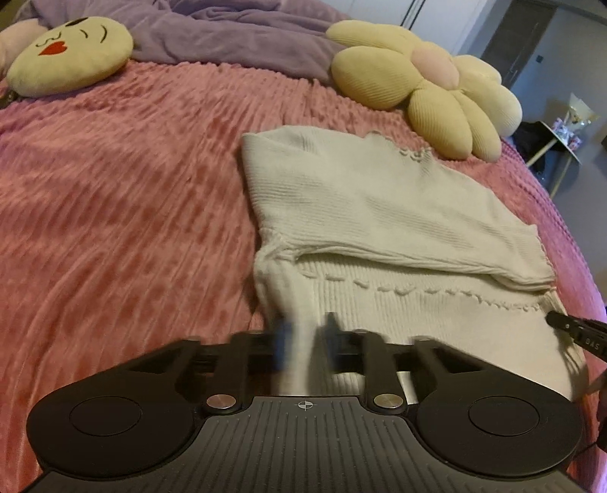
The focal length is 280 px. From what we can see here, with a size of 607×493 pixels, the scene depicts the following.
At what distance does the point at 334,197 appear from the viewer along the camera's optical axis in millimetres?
240

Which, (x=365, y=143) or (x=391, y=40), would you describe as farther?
(x=391, y=40)

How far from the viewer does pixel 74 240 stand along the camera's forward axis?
0.158 metres

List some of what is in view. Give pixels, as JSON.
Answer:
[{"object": "round face cushion", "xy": [72, 55]}]

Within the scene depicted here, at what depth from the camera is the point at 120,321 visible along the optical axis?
5.57 inches

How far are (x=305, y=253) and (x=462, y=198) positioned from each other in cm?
27.2

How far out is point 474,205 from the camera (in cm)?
35.2

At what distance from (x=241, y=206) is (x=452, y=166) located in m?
0.397

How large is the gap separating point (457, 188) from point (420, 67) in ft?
1.190

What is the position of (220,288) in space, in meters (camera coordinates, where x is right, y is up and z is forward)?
(-0.056, -0.024, 0.182)

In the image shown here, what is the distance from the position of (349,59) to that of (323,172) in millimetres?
358

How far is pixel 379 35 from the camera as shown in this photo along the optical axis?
49.8 centimetres

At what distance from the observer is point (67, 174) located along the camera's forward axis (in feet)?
0.600

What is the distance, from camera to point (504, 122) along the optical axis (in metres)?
0.533

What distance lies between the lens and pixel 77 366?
0.113 m

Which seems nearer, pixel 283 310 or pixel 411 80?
pixel 283 310

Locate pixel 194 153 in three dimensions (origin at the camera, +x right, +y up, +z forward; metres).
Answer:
(-0.107, 0.095, 0.250)

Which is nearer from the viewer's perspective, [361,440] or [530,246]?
[361,440]
